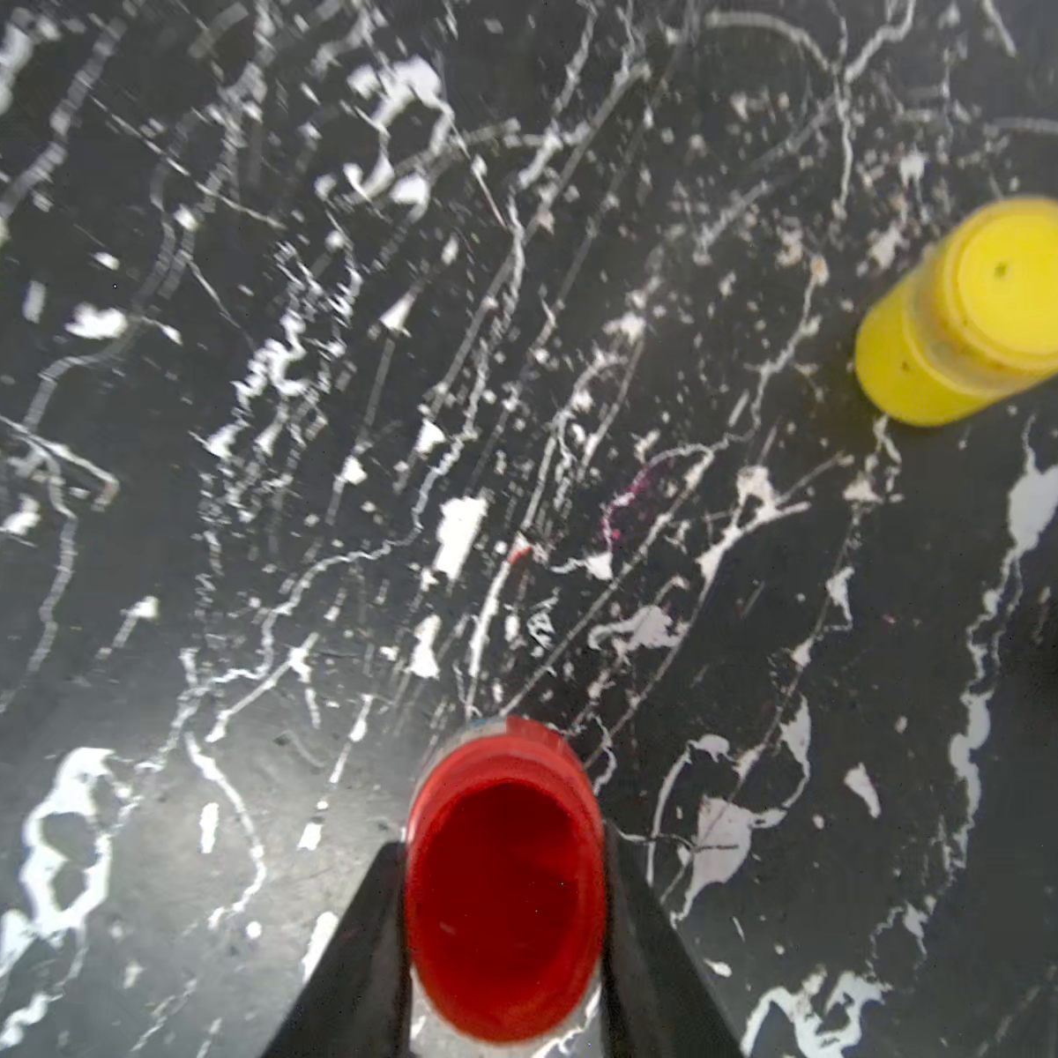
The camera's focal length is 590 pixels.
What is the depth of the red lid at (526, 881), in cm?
7.8
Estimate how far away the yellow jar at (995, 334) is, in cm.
11.1
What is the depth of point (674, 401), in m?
0.148
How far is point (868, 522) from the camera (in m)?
0.143
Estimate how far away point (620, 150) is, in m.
0.156
